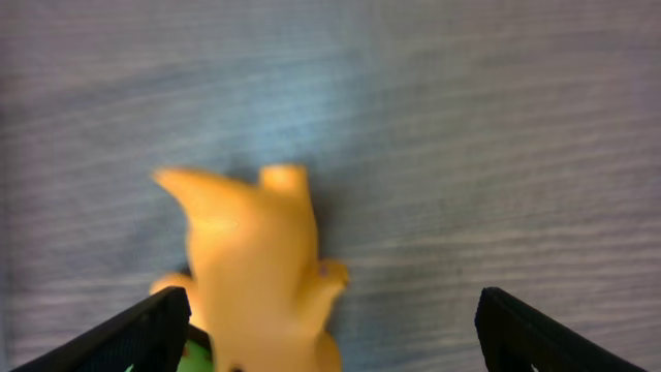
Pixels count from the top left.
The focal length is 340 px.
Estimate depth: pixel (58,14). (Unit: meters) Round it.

That's 0.19 m.

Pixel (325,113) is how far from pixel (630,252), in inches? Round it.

Roughly 9 in.

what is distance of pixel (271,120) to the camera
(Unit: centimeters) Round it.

20 cm, roughly.

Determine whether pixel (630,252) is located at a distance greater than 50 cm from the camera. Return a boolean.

False

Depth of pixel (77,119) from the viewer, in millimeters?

189 mm.

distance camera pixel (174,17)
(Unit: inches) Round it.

Around 7 in.

